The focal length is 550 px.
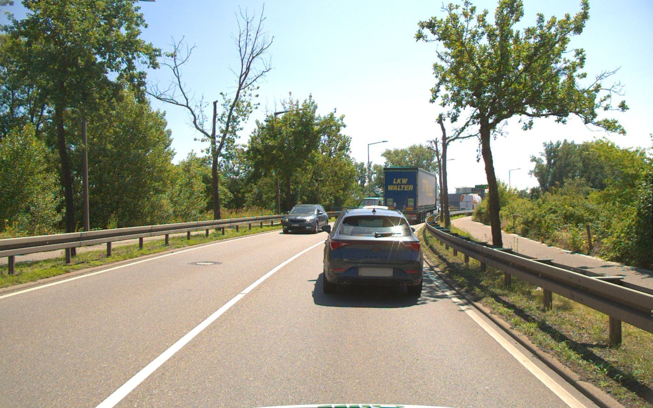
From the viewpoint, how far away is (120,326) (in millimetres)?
6808

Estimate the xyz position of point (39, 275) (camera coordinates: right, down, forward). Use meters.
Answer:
(-5.48, 1.34, 10.29)

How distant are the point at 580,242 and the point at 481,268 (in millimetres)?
5117

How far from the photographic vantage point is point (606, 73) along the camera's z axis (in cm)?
1252

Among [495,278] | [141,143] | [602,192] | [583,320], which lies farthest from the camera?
[141,143]

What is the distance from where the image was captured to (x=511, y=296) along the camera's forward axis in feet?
27.5

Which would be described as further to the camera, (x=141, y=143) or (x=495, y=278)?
(x=141, y=143)

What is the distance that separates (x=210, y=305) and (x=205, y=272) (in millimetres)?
3921

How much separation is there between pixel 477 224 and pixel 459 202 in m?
40.5

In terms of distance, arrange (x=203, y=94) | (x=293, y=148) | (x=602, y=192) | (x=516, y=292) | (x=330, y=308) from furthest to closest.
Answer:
(x=293, y=148)
(x=203, y=94)
(x=602, y=192)
(x=516, y=292)
(x=330, y=308)

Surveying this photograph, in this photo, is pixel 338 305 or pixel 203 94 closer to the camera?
pixel 338 305

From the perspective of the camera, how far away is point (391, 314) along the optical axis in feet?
25.6

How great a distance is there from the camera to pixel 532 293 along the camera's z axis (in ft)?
29.3

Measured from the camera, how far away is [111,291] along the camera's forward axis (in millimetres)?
9396

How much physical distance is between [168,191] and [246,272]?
18.7 m

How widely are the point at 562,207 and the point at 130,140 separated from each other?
19504 mm

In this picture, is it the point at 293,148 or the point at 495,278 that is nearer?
the point at 495,278

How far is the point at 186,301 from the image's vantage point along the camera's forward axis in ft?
28.0

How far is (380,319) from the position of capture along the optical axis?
735 cm

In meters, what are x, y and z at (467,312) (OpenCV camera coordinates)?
(1.95, 1.53, 7.89)

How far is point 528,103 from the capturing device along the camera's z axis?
1241 cm

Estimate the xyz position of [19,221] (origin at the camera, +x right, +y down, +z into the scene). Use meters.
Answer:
(-12.31, 0.77, 21.67)

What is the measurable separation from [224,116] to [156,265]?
13249 millimetres
